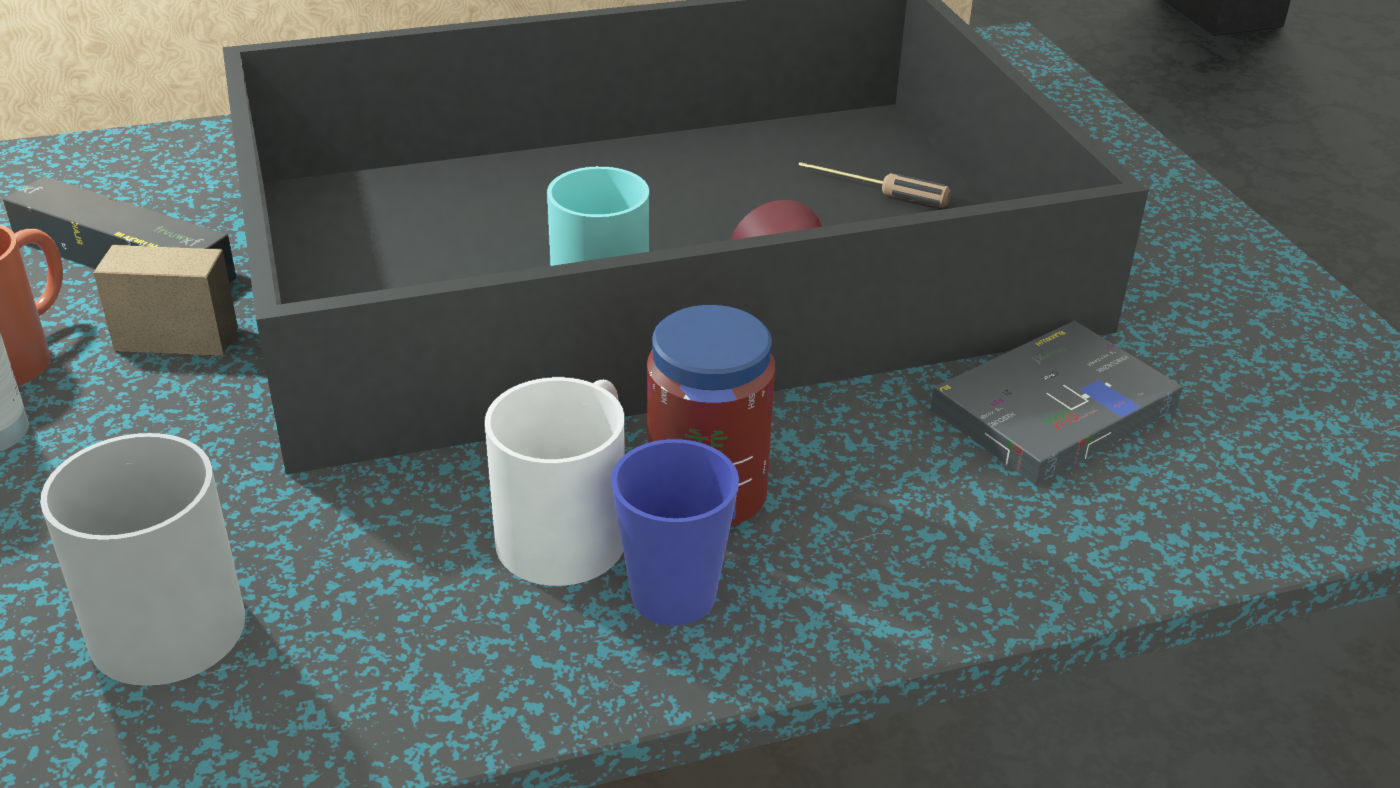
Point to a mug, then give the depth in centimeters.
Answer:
(151, 576), 77.1 centimeters

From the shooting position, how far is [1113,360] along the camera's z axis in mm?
1041

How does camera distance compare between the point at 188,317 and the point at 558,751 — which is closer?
the point at 558,751

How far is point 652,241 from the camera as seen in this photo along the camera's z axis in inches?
46.87

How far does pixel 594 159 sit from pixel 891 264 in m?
0.385

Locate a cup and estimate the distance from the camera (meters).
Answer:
[674,547], 0.811 meters

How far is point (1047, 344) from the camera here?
1.055 m

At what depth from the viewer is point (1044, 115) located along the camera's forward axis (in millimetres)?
1130

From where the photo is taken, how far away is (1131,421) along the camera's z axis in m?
0.999

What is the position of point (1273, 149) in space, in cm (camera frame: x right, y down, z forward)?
(115.4, -49.2, 300.7)

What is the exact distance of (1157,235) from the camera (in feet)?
3.999

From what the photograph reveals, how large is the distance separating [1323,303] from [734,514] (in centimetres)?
52.9

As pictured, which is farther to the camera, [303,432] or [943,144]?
[943,144]

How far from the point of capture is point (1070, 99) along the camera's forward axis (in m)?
1.417

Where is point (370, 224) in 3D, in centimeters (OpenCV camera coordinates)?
(-26.5, -13.6, 120.3)

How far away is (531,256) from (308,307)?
29.6 centimetres

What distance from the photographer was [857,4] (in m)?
1.321

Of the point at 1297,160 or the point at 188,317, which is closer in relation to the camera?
the point at 188,317

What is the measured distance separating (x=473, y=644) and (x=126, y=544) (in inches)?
7.72
